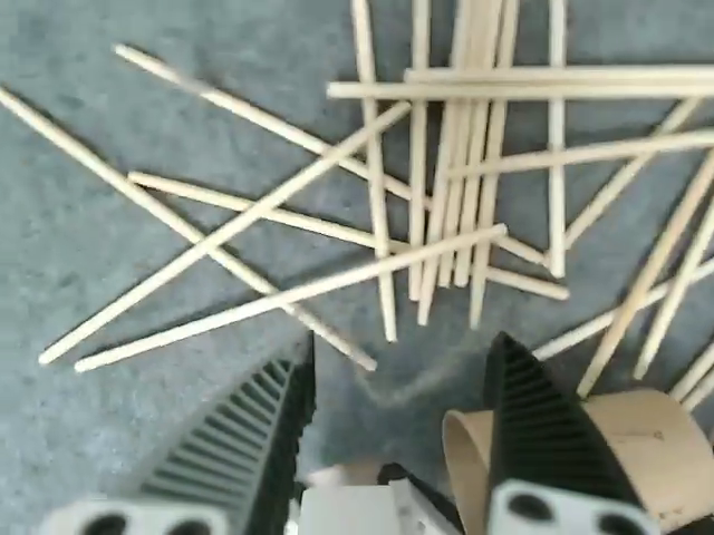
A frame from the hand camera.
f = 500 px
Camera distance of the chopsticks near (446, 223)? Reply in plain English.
21.1 centimetres or so.
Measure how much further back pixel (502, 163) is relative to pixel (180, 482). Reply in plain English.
That's about 12.3 centimetres.
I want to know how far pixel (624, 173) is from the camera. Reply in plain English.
Roughly 21.1 centimetres from the viewpoint.
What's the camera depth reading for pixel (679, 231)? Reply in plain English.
Pixel (679, 231) sits about 21.4 centimetres away.
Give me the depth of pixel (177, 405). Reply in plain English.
Roughly 23.2 centimetres.
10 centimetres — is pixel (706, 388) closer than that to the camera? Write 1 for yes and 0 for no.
0
